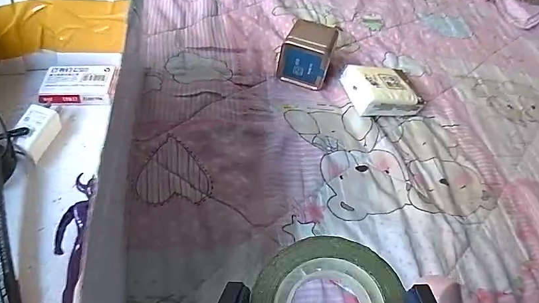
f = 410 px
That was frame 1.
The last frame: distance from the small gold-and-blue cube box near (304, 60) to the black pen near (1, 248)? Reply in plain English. They're about 30.4 centimeters apart.
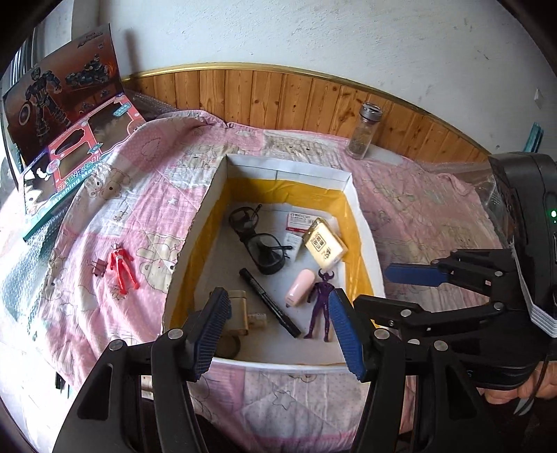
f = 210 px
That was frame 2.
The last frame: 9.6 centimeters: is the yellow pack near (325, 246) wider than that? No
